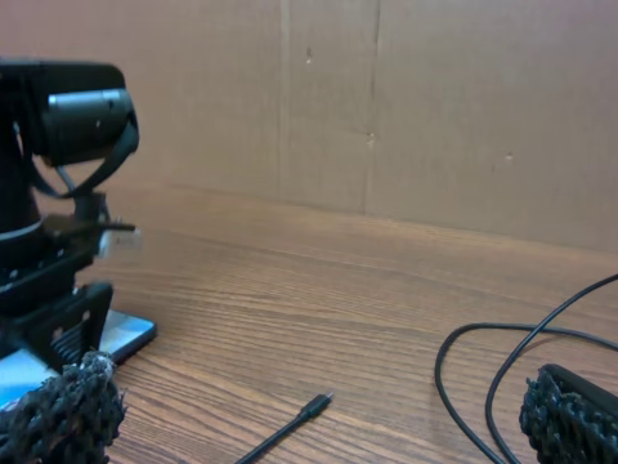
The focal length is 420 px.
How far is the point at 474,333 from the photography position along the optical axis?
39.6 cm

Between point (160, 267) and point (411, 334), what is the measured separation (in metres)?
0.31

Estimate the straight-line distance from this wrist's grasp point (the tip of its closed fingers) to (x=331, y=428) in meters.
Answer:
0.23

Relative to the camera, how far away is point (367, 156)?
2.036ft

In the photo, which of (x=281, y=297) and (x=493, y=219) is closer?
(x=281, y=297)

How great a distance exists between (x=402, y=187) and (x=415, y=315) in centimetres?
24.9

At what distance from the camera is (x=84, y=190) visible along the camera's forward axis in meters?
0.33

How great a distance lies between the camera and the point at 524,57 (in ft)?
1.63

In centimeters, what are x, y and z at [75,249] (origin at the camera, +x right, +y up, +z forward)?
(-17.0, -1.3, 31.3)

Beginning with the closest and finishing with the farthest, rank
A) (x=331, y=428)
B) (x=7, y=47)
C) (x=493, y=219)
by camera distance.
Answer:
(x=331, y=428), (x=493, y=219), (x=7, y=47)

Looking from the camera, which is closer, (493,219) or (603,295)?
(603,295)

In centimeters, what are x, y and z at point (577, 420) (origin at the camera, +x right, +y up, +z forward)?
(5.1, -3.6, 7.6)

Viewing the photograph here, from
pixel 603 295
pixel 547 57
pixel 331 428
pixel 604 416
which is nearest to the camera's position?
pixel 604 416

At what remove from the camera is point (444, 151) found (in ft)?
1.89

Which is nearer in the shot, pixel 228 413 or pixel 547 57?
pixel 228 413

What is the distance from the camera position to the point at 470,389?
33.1 cm

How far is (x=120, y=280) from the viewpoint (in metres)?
0.49

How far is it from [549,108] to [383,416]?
0.43 m

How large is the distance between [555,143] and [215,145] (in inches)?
20.24

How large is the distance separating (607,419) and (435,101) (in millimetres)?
544

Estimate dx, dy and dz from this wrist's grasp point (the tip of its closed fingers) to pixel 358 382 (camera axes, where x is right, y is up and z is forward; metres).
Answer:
(0.036, -0.089, 0.247)

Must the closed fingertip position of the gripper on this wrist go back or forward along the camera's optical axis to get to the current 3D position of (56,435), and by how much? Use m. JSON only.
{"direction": "back", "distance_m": 0.020}

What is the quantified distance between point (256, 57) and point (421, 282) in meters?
0.41

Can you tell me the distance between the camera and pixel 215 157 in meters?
0.72

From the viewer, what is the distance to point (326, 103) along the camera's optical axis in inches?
24.23

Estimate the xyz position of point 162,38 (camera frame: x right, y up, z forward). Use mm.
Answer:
(-233, 310, 677)

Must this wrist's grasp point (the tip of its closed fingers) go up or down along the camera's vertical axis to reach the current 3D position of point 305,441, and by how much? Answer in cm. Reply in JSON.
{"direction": "down", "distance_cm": 11.3}
